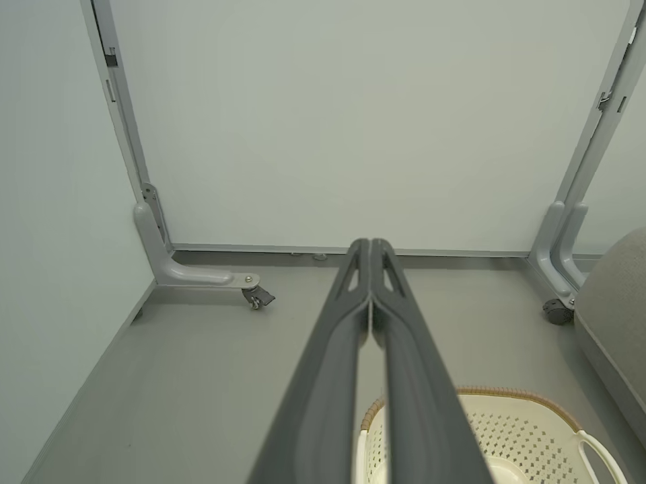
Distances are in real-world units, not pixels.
> Tell me the distance between the point at (599, 249) and the point at (103, 388).
Measured in 3D, the distance from the point at (599, 249) to the point at (103, 388) is 120.9 cm.
> Give me the range from the camera to the point at (179, 27).
From the viewpoint of this photo, the point at (179, 27) is 58.5 cm away.
> Less than 30 cm between the lens and the point at (157, 122)?
no
> Looking at this photo, what's the depth of the point at (599, 249)?
The camera sees the point at (599, 249) at a depth of 83.3 cm.
> What distance separates the point at (595, 377) from the camera?
Judging by eye, the point at (595, 377) is 61.2 cm from the camera.
